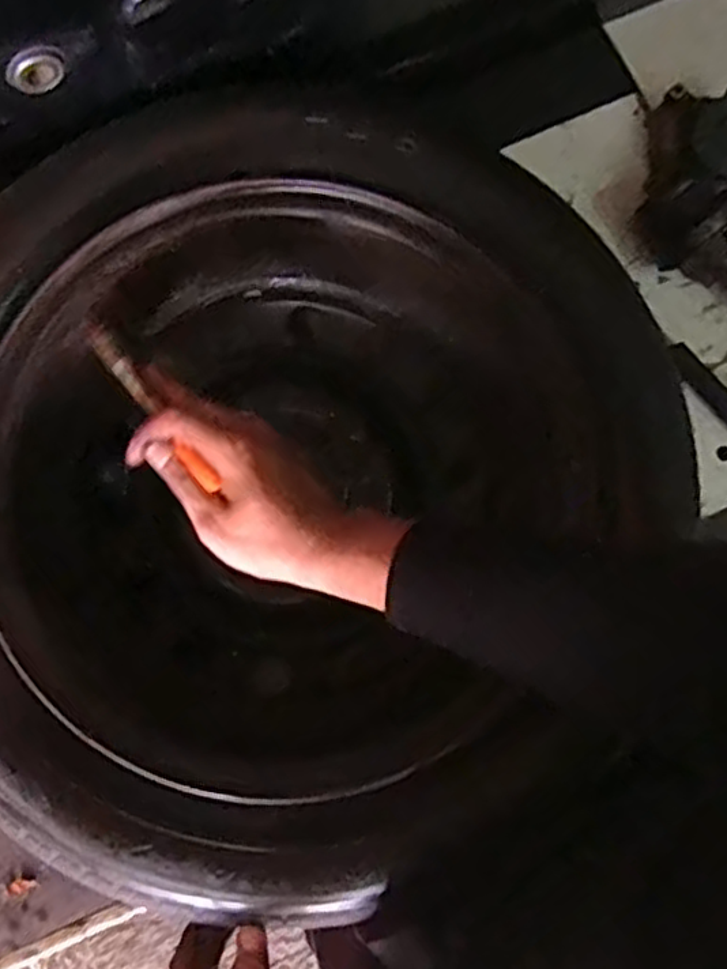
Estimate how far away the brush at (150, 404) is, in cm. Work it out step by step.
Edge pixels: (91, 323), (219, 494)
True size across the line of sight ≈ 13.1 cm
Apparent size = √((219 - 91)² + (494 - 323)²) = 214 px
Focal length ≈ 850 px
Depth = focal length × true size / apparent size = 850 × 13.1 / 214 = 52.0 cm
